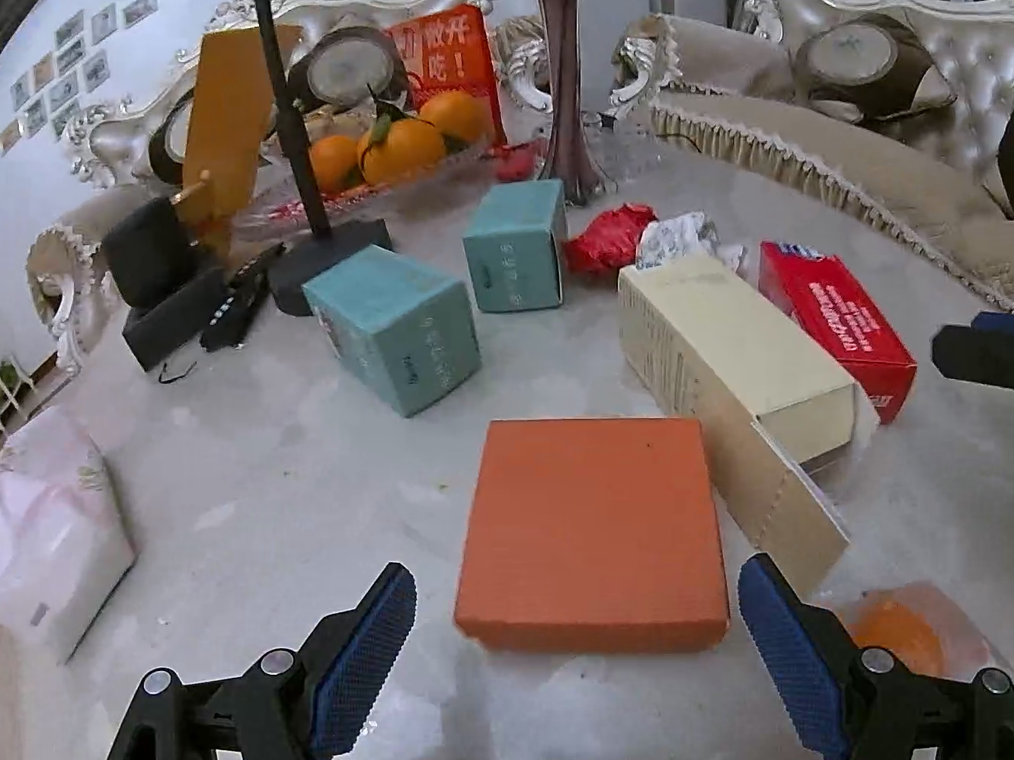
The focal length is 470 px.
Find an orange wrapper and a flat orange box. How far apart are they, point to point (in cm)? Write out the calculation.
Orange wrapper: at (900, 628), depth ≈ 9.7 cm
Flat orange box: at (593, 533), depth ≈ 12.5 cm
Difference across the image ≈ 8.7 cm
Depth difference = 12.5 - 9.7 = 2.8 cm
Distance = √(difference across the image² + depth difference²) = √(8.7² + 2.8²) = 9.1 cm
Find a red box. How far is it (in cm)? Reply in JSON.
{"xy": [836, 327], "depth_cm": 16.8}
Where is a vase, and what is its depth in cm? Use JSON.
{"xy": [569, 99], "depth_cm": 30.2}
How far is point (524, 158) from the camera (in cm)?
44.2
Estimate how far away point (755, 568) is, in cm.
10.4
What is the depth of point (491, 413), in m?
0.200
